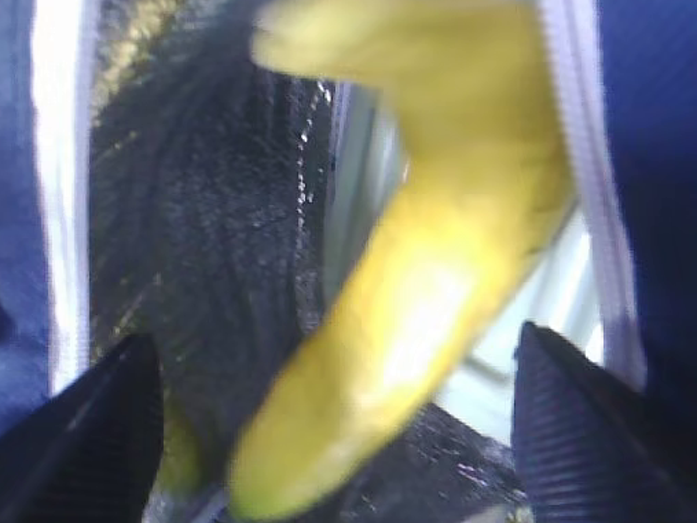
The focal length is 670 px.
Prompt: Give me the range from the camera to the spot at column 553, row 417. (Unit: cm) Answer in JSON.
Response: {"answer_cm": 10.2}

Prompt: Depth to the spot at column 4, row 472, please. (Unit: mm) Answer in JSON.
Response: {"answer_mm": 77}

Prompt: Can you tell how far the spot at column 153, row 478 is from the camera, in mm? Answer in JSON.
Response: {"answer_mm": 115}

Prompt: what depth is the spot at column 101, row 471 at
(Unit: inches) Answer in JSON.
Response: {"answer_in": 3.7}

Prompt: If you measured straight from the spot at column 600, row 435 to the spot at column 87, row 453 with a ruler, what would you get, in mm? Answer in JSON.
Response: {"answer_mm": 66}

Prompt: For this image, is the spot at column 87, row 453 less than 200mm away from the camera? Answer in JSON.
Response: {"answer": true}

